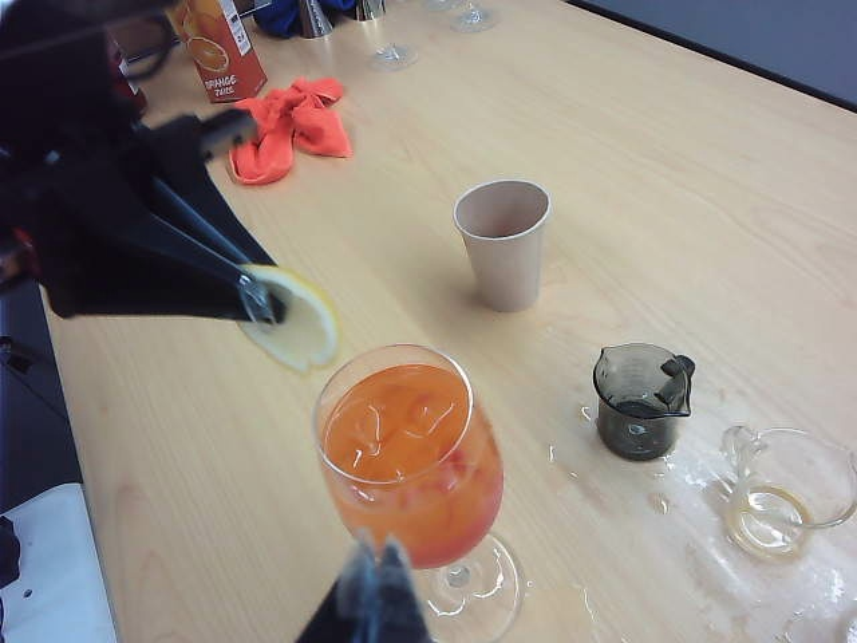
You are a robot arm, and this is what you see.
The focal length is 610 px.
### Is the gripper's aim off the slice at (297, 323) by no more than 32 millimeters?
No

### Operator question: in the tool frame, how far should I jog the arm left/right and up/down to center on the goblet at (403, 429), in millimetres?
Left: 7 millimeters, down: 87 millimeters

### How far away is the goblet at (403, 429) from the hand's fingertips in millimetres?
154 millimeters

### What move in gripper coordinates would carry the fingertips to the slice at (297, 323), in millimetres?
Left: 44 millimeters, down: 34 millimeters, forward: 123 millimeters

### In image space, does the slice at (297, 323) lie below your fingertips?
No

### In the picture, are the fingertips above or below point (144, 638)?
Above

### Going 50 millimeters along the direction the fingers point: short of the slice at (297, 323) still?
Yes

